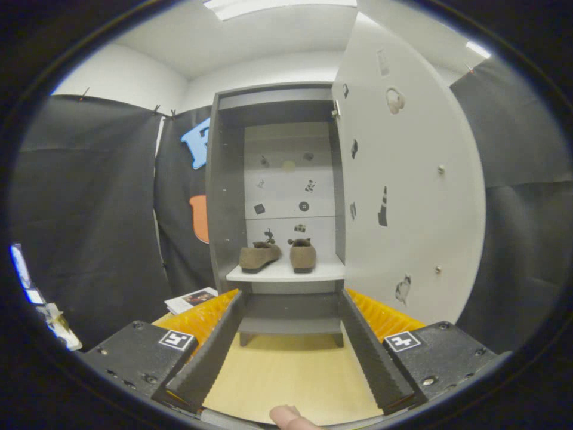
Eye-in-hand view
**Judge whether the printed leaflet located at (191, 298) lies more than 1300 millimetres away from the camera.
(A) No
(B) Yes**
A

**Could you check if pixel (308, 199) is closer to the camera than 2000 millimetres?
(A) No
(B) Yes**
B

**In the actual world, pixel (148, 246) is how far from the grey shoe cabinet located at (222, 197)?
(A) 817 millimetres
(B) 1494 millimetres
(C) 447 millimetres
(D) 245 millimetres**
A

**Estimate how far from the lens pixel (321, 89) is.
(A) 904 millimetres
(B) 1662 millimetres
(C) 3056 millimetres
(D) 492 millimetres**
D

**Between the printed leaflet located at (191, 298) and pixel (168, 314), how far is it?
(A) 182 millimetres
(B) 364 millimetres**
A

**Depth reading at pixel (305, 144)?
(A) 304 millimetres
(B) 479 millimetres
(C) 755 millimetres
(D) 1188 millimetres**
C

**the depth at pixel (220, 217)?
(A) 539 millimetres
(B) 793 millimetres
(C) 1168 millimetres**
A

**depth from camera for the grey shoe cabinet located at (222, 197)
(A) 1163 millimetres
(B) 275 millimetres
(C) 566 millimetres**
C

